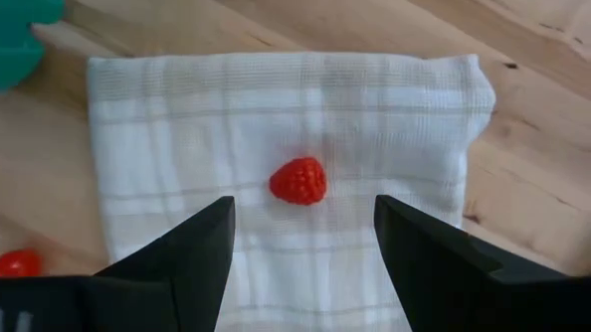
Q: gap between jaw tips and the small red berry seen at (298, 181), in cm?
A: 4.6 centimeters.
